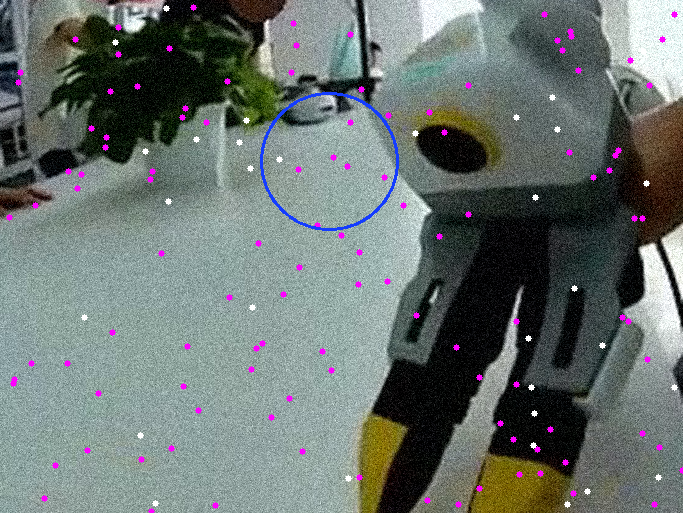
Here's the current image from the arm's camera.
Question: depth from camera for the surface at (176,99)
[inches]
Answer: 28.6

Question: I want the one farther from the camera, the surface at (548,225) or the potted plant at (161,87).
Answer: potted plant at (161,87)

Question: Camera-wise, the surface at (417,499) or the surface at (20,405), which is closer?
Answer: surface at (417,499)

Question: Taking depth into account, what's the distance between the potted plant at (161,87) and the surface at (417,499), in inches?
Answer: 28.0

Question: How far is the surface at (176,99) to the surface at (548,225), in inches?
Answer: 26.7

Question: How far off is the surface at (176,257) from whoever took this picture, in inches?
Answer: 19.6

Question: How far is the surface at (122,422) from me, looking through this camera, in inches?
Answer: 10.0

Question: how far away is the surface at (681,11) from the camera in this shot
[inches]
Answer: 169.7

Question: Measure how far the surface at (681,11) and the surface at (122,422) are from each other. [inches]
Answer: 244.3

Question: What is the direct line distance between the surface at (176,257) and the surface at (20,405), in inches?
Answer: 9.7

